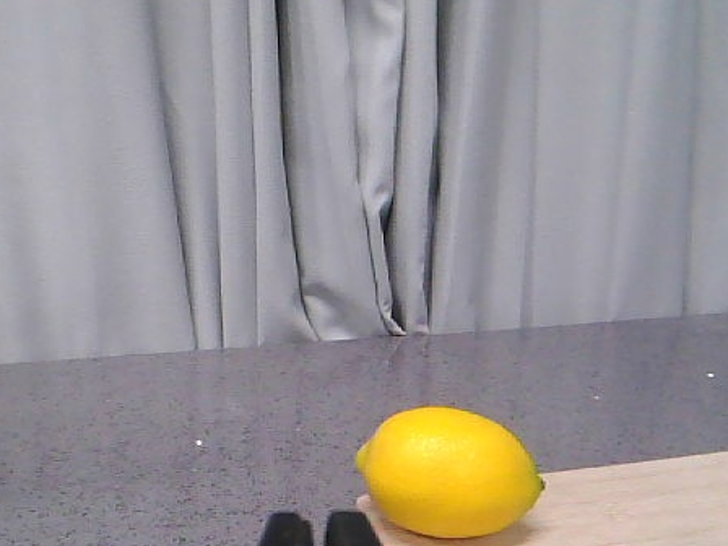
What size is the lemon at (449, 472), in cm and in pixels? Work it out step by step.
Real size: about 8.5 cm
Endpoints: (361, 472), (537, 472)
Size in pixels = 537 - 361 = 176 px
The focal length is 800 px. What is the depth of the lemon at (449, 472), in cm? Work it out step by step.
Depth = focal length * real size / size in pixels = 800 * 8.5 / 176 = 38.6 cm
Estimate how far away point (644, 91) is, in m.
0.77
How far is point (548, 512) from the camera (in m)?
0.43
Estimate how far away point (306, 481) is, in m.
0.50
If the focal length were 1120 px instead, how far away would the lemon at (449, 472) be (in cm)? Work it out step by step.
Depth = focal length * real size / size in pixels = 1120 * 8.5 / 176 = 54.1 cm
